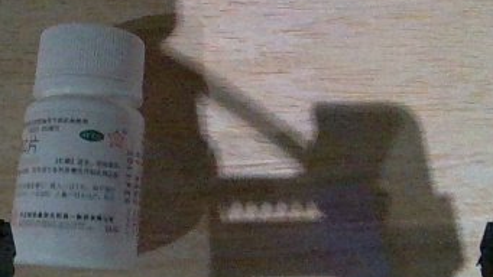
From where the picture was taken, the small white medicine bottle is about 14 centimetres away.
To grasp the small white medicine bottle, the jaws have to slide left.
